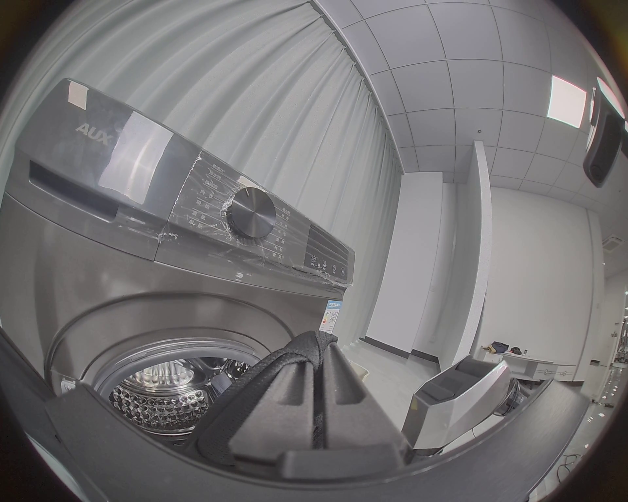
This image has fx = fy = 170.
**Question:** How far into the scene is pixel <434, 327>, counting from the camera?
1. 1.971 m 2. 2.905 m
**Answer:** 1.

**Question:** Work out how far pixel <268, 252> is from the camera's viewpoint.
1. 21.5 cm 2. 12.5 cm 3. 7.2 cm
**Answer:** 1.

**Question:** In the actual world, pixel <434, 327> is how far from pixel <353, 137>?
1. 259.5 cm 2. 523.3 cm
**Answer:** 1.

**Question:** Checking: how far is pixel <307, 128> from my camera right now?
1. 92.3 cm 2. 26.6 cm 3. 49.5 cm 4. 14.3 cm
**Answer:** 1.

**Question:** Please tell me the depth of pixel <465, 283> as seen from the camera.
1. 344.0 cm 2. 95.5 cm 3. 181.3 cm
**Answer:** 3.

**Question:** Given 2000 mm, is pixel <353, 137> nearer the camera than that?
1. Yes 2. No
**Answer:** 1.

